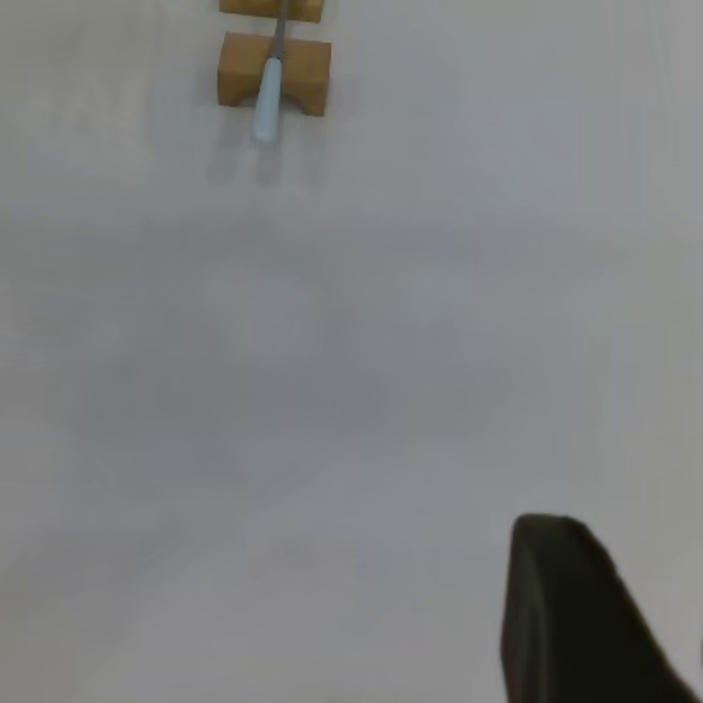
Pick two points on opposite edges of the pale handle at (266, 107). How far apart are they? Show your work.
Real size ≈ 5.0 cm
Edges: (263, 145), (272, 59)
Size in pixels = √((272 − 263)² + (145 − 59)²) = 86 px
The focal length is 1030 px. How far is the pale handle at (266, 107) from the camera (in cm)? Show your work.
Depth = focal length × real size ÷ size in pixels = 1030 × 5.0 ÷ 86 = 59.9 cm
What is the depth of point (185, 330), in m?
0.52
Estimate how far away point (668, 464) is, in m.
0.49
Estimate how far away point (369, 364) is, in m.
0.51
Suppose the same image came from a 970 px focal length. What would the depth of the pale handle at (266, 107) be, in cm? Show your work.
Depth = focal length × real size ÷ size in pixels = 970 × 5.0 ÷ 86 = 56.4 cm
